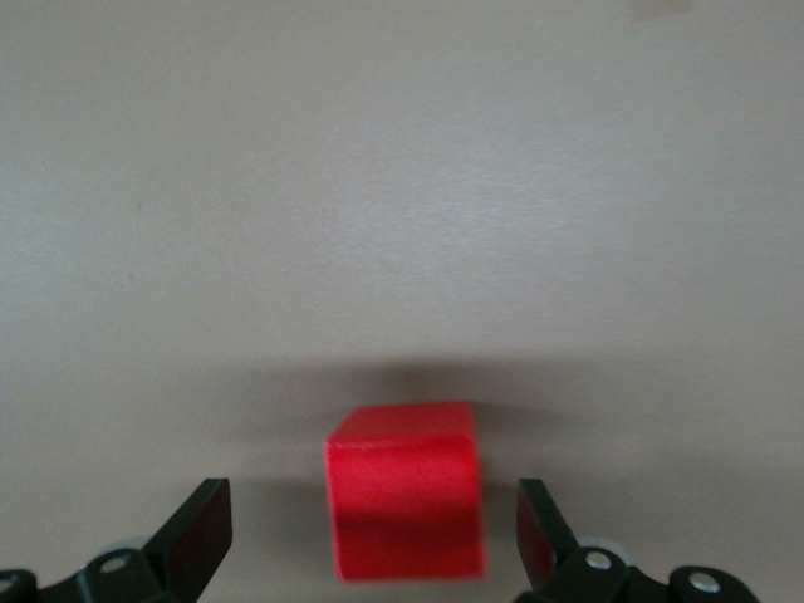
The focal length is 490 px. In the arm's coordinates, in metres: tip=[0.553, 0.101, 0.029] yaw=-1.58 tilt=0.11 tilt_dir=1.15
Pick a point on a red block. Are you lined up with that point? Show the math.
Red block: at (403, 471)
Spot straight below the gripper: (375, 491)
Gap right in the picture ≈ 0.012 m
Gap up in the picture ≈ 0.013 m
Picture right, in the arm's axes = (cos(yaw), sin(yaw)) = (cos(-1.58), sin(-1.58)) = (-0.009, -1.000)
Picture up, in the arm's axes = (-sin(yaw), cos(yaw)) = (1.000, -0.009)
Move = gap right * picture right + gap up * picture up = 0.012 * (-0.009, -1.000) + 0.013 * (1.000, -0.009) = (0.013, -0.012) m
Target = tip + move = (0.553, 0.101) + (0.013, -0.012) = (0.566, 0.089) m
Length of the move = sqrt(0.013^2 + (-0.012)^2) = 0.018 m
Lined up (within 0.02 m)? 0.018 < 0.02, so yes
